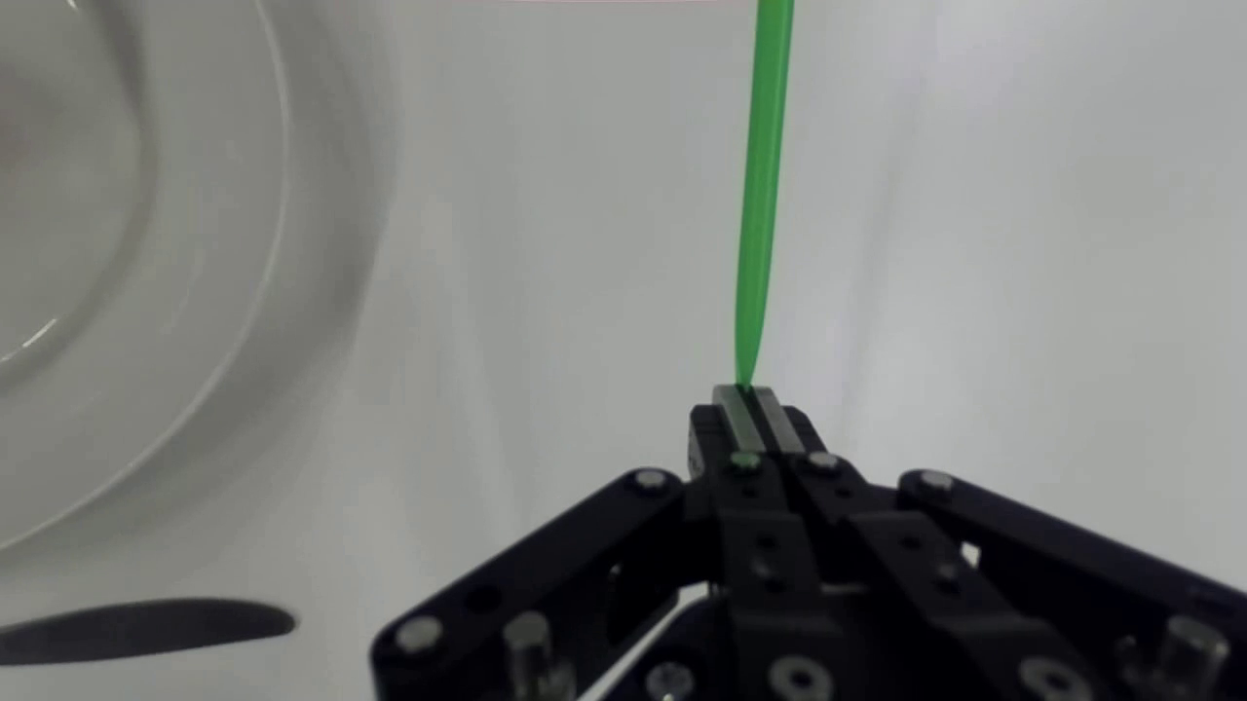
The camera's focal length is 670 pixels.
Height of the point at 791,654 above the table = 18 cm
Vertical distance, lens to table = 25 cm
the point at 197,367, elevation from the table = 2 cm
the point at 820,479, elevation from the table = 14 cm
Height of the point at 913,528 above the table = 16 cm
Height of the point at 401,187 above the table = 0 cm
